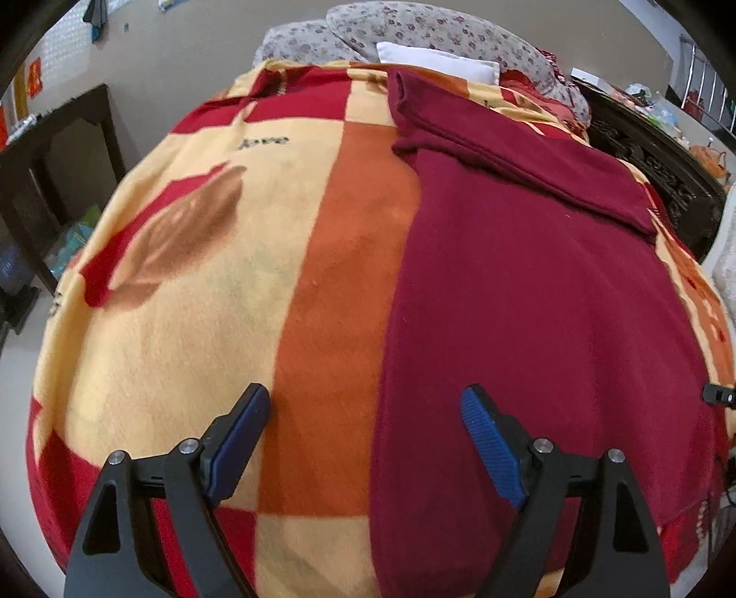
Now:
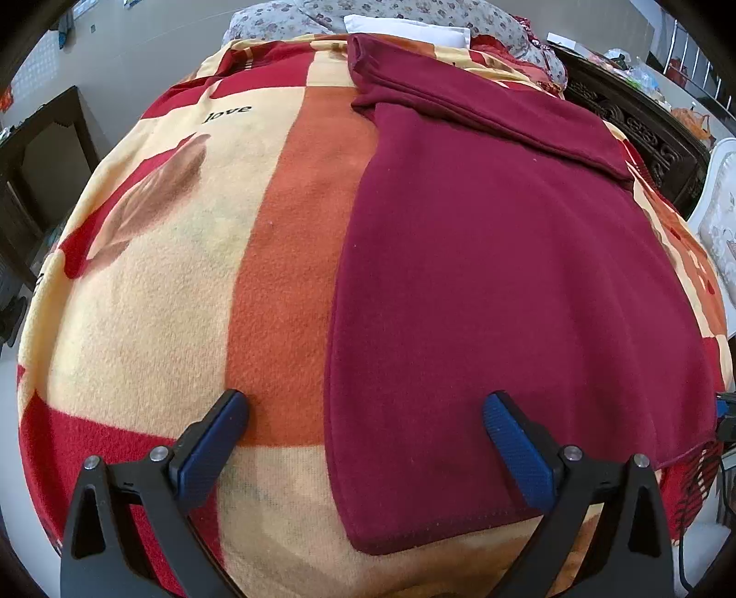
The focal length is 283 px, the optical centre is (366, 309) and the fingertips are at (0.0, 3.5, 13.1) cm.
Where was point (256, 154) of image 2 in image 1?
[297, 198]
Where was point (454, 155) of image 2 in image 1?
[495, 213]
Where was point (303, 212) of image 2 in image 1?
[348, 272]
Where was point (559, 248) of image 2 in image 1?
[588, 313]
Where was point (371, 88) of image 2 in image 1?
[413, 131]
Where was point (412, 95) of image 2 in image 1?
[455, 143]
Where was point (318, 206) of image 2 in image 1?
[363, 264]
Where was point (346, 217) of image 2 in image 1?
[393, 280]
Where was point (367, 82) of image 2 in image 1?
[410, 124]
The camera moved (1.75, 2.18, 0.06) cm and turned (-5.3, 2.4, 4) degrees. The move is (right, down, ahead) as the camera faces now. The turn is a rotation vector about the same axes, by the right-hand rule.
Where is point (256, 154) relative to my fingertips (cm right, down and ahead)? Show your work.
Same point in image 1: (297, 198)
Lens distortion: too large to triangulate
Estimated depth ≈ 16.9 cm
Right of the camera ≈ -7.8 cm
Down from the camera ≈ -11.0 cm
From the fingertips = (right, down, depth) − fingertips = (-7.8, -11.0, 16.9) − (0.0, 3.5, 13.1) = (-7.8, -14.5, 3.8) cm
Would the fingertips close on that exact spot? no
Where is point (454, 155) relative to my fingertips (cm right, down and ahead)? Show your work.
Same point in image 1: (495, 213)
Lens distortion: too large to triangulate
Estimated depth ≈ 19.3 cm
Right of the camera ≈ 7.0 cm
Down from the camera ≈ -12.2 cm
From the fingertips = (right, down, depth) − fingertips = (7.0, -12.2, 19.3) − (0.0, 3.5, 13.1) = (7.0, -15.7, 6.2) cm
Would the fingertips close on that exact spot? no
